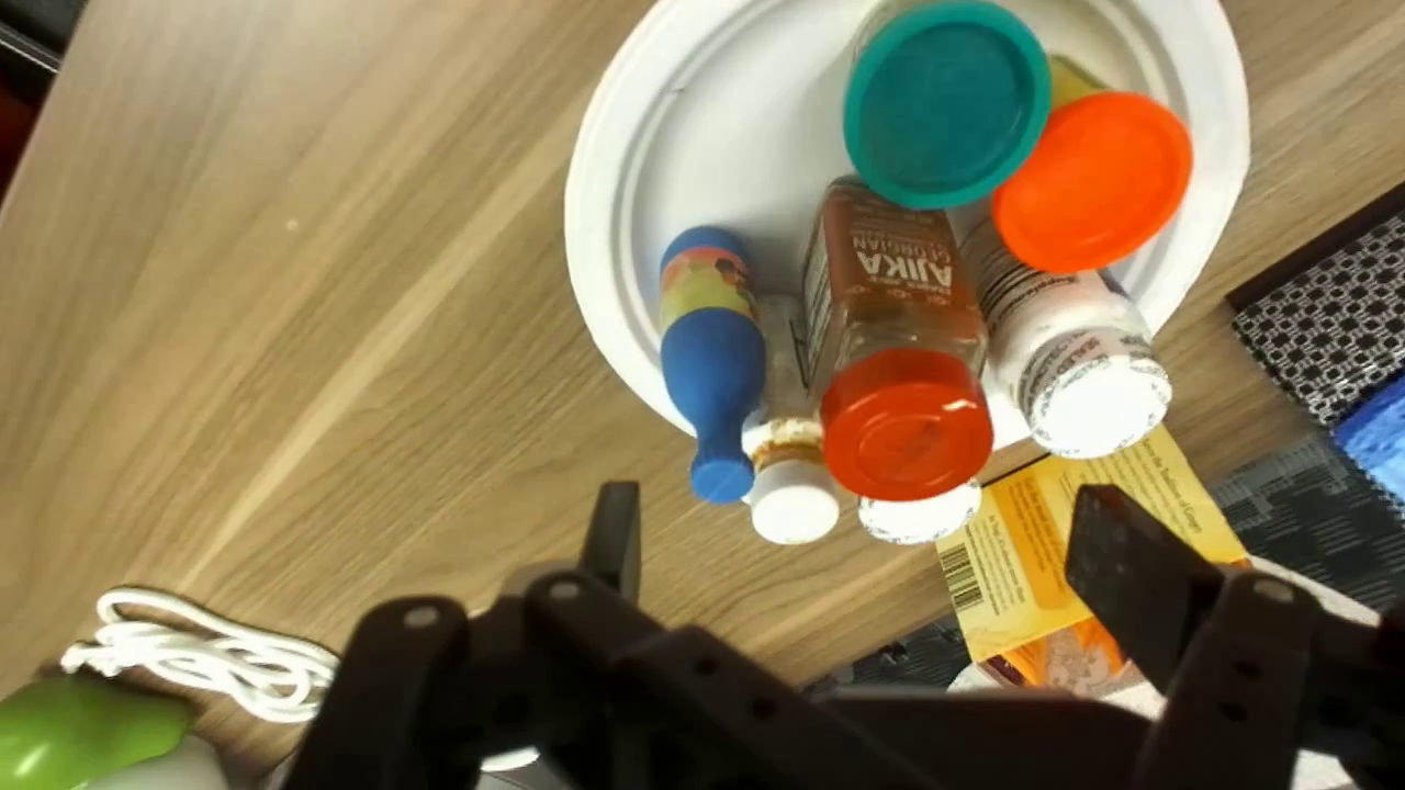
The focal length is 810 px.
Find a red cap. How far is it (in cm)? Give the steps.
Location: (909, 437)
Edges: (824, 438), (987, 411)
Size in pixels = √((987 - 824)² + (438 - 411)²) = 165 px
Real size ≈ 4.1 cm
Depth = focal length × real size / size in pixels = 810 × 4.1 / 165 = 20.1 cm
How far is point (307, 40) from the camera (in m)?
0.242
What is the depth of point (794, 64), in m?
0.245
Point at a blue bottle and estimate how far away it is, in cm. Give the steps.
Location: (715, 347)
Edges: (662, 366), (764, 363)
Size in pixels = √((764 - 662)² + (366 - 363)²) = 102 px
Real size ≈ 3.1 cm
Depth = focal length × real size / size in pixels = 810 × 3.1 / 102 = 24.6 cm
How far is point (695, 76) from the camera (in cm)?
24.0
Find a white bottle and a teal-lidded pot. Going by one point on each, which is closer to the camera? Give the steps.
White bottle: pixel (1076, 369), depth ≈ 22.4 cm
Teal-lidded pot: pixel (948, 78), depth ≈ 19.8 cm
Depths: 19.8 < 22.4
Closer: teal-lidded pot
